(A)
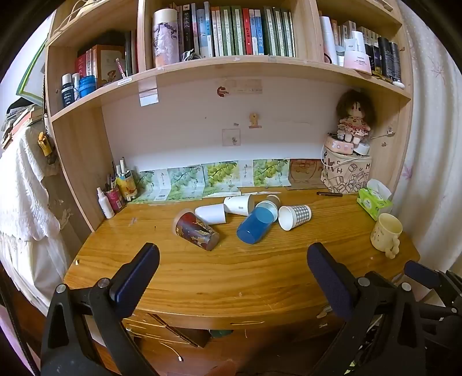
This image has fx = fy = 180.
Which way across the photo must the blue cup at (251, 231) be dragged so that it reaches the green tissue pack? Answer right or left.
right
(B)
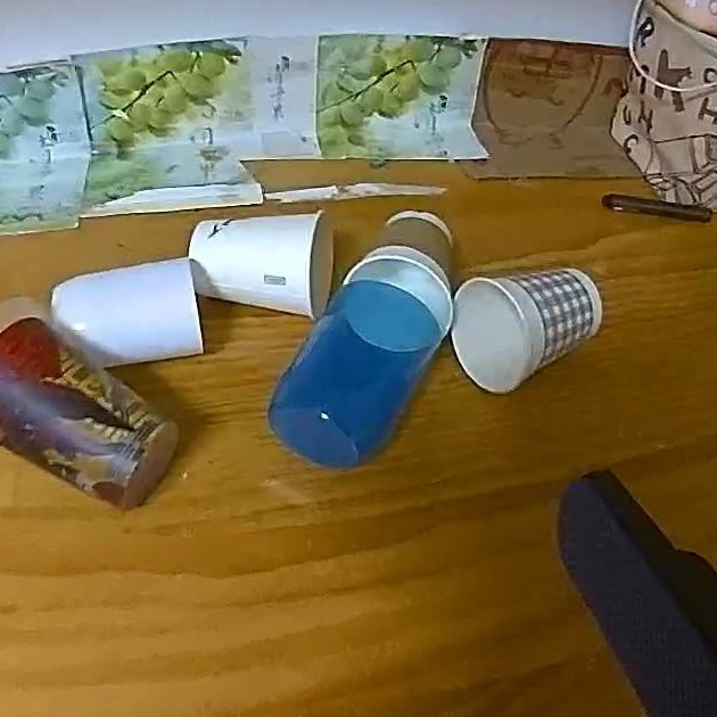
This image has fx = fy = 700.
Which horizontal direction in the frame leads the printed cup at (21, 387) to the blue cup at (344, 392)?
right
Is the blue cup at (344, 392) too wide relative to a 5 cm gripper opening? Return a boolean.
True
